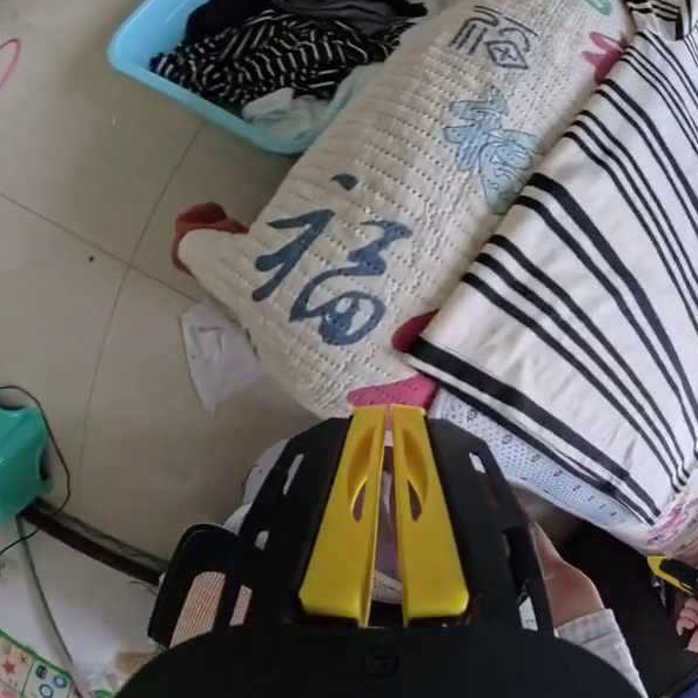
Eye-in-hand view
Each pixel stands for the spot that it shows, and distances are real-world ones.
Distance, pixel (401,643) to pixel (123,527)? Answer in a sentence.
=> The distance is about 1471mm.
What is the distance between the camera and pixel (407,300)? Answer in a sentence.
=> It's roughly 239mm from the lens.
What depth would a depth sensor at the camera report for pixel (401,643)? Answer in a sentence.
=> Its depth is about 40mm.
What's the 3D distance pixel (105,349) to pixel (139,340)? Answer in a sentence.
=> That's roughly 123mm.
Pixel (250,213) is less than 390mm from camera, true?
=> No
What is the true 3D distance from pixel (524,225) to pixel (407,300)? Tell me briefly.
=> Around 113mm.
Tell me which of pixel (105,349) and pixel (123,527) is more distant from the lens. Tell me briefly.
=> Pixel (123,527).
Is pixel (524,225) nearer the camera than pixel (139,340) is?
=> Yes
